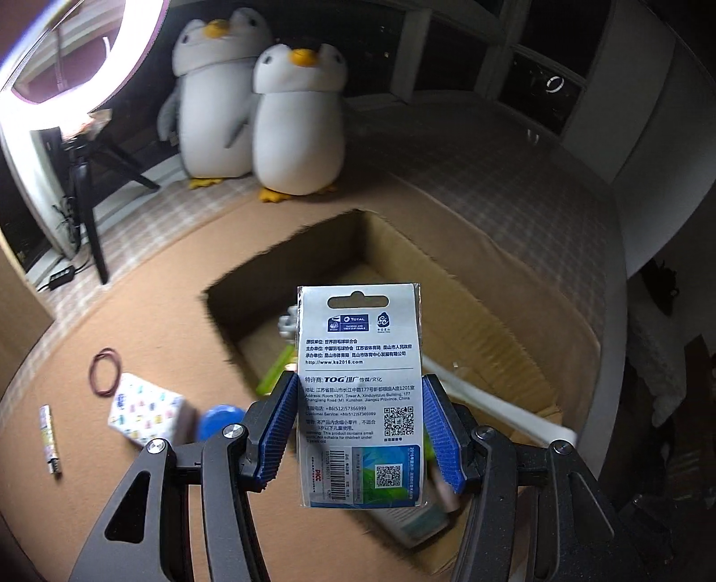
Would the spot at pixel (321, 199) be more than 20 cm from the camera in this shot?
Yes
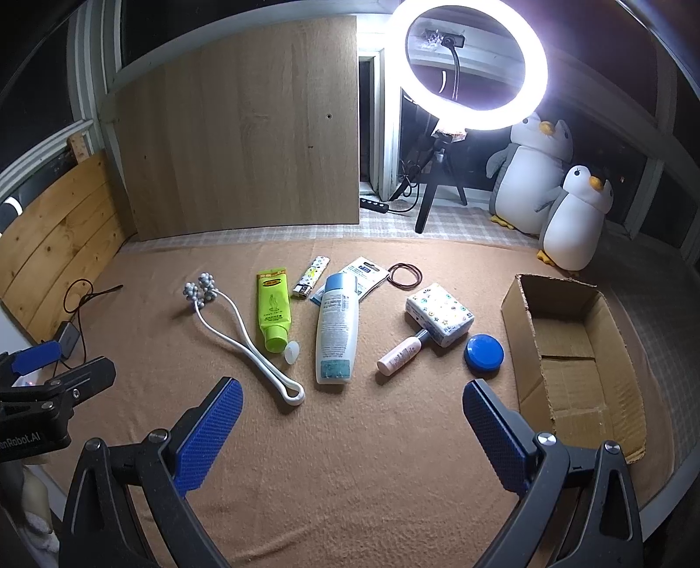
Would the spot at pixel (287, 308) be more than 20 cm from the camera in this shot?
Yes
